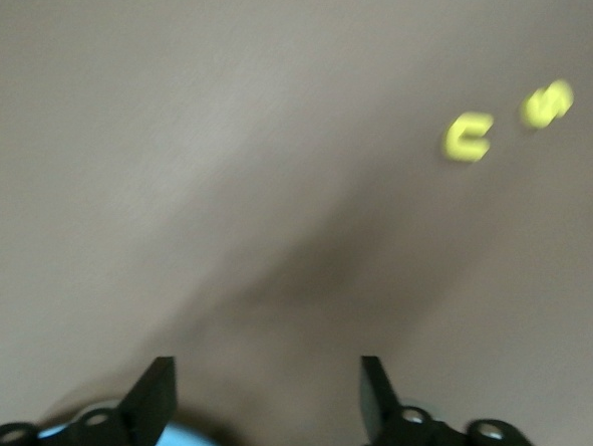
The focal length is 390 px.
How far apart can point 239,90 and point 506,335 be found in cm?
23.1

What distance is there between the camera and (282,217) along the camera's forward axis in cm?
23.5

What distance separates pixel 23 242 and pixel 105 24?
5.24 inches

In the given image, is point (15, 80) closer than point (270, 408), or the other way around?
point (15, 80)

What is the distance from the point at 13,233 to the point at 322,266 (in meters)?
0.18

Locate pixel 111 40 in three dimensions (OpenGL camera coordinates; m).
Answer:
(-0.103, 0.101, -0.213)

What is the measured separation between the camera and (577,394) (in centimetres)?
26.8

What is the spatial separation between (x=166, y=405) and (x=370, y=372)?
0.252 feet

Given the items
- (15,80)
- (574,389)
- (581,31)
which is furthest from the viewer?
(574,389)

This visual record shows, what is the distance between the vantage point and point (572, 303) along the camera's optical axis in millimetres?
259

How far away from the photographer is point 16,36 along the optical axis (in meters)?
0.21

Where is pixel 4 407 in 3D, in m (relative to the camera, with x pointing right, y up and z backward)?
(-0.179, -0.113, -0.235)

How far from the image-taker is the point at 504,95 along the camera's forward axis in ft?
0.78

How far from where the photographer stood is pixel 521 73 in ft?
0.78

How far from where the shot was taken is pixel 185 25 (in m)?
0.22

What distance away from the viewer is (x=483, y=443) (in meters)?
0.10

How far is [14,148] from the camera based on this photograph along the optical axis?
21.6cm

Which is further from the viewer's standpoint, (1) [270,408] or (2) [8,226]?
(1) [270,408]

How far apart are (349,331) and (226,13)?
203 millimetres

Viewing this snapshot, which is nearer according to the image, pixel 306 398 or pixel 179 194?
pixel 179 194

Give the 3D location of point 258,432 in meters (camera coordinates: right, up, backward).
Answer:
(-0.025, -0.136, -0.251)

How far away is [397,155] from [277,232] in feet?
0.28

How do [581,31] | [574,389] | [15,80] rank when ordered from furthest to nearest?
[574,389] → [581,31] → [15,80]
